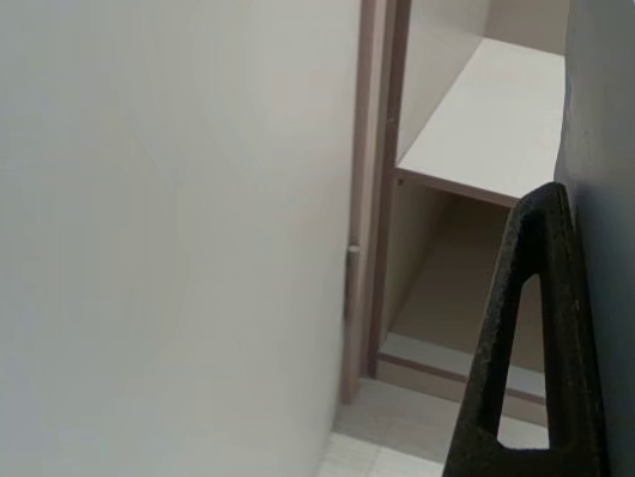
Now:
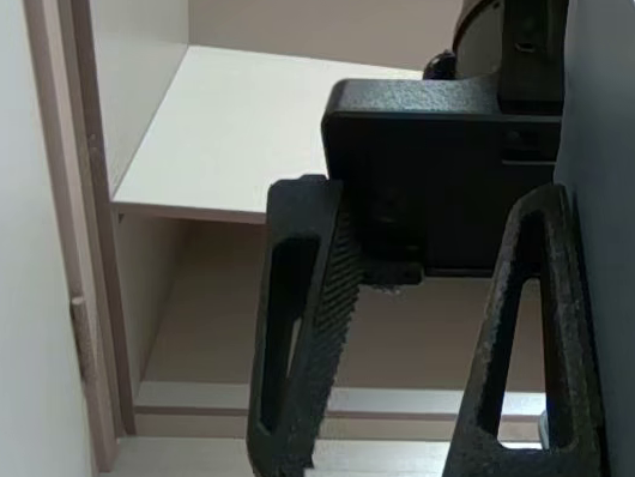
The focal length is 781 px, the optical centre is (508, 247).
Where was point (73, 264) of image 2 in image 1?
[355, 217]
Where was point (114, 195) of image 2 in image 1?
[398, 163]
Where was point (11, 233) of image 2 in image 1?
[316, 181]
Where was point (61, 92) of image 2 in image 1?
[374, 66]
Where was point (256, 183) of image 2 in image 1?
[520, 172]
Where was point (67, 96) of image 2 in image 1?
[378, 70]
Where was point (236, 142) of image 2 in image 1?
[509, 131]
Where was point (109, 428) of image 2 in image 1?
[356, 366]
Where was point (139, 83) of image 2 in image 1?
[437, 68]
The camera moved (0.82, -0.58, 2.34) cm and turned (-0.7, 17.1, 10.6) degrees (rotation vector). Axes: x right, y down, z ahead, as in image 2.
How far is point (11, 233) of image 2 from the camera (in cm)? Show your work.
In image 1: (316, 181)
Lens distortion: too large to triangulate
Depth by eye: about 70.0 cm
